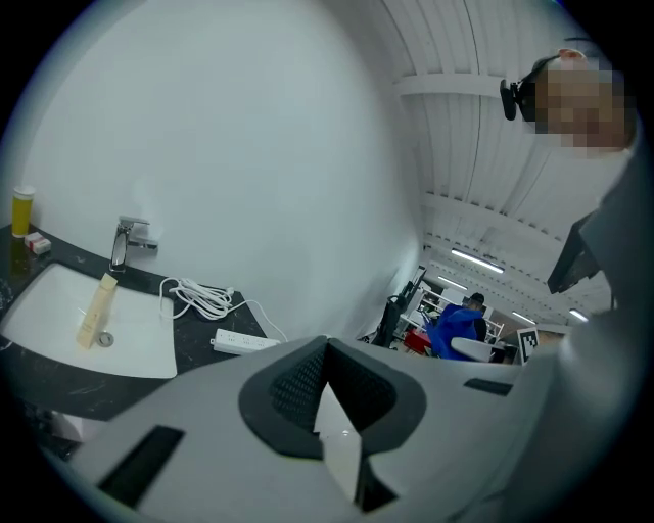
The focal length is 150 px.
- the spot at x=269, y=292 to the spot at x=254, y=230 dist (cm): 53
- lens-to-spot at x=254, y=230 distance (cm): 95
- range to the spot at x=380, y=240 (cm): 236
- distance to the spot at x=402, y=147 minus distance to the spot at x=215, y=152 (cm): 129
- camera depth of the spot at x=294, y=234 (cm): 119
